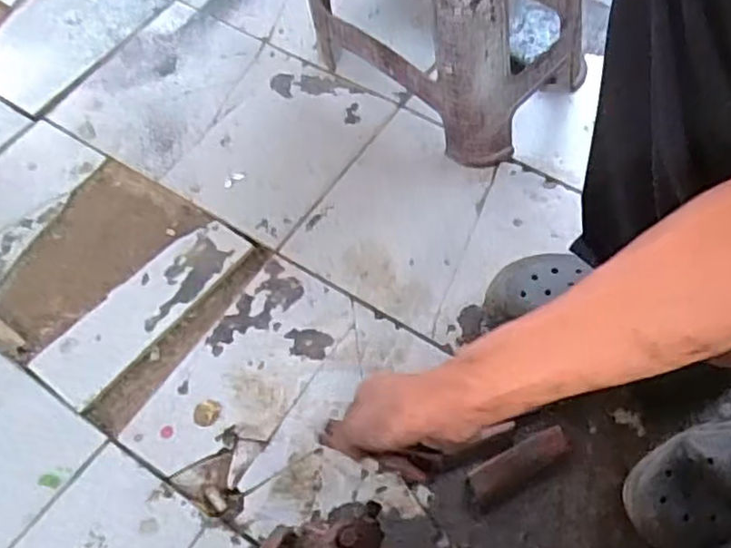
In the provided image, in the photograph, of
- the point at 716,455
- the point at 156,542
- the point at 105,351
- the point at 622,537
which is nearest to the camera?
the point at 716,455

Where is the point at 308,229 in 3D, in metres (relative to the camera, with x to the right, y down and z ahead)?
(-0.057, -0.053, 0.829)

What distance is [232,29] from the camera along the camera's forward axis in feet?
3.294

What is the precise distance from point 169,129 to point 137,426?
0.382 meters

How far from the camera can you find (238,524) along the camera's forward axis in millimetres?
694

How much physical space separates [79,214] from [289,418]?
0.383 m

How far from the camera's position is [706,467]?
0.541 meters

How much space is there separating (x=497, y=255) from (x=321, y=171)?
0.805 feet

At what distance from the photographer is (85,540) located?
712 mm

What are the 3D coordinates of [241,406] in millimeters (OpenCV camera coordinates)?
(-117, 135, 747)

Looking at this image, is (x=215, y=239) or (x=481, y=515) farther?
(x=215, y=239)

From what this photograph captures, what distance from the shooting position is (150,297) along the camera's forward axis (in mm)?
828

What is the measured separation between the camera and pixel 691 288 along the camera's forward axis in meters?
0.339

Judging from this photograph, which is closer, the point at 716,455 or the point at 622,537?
the point at 716,455

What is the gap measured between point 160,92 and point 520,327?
28.26 inches

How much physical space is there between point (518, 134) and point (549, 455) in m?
0.393

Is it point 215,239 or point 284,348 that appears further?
point 215,239

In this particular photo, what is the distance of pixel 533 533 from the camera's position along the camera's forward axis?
627 millimetres

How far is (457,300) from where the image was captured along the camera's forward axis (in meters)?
0.758

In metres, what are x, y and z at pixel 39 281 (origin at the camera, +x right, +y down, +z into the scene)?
(-0.354, 0.008, 0.874)

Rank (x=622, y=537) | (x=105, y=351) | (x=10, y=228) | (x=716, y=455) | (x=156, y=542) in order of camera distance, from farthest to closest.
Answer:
1. (x=10, y=228)
2. (x=105, y=351)
3. (x=156, y=542)
4. (x=622, y=537)
5. (x=716, y=455)

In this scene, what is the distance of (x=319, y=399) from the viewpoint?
2.395ft

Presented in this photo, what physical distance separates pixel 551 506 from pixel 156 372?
0.436m
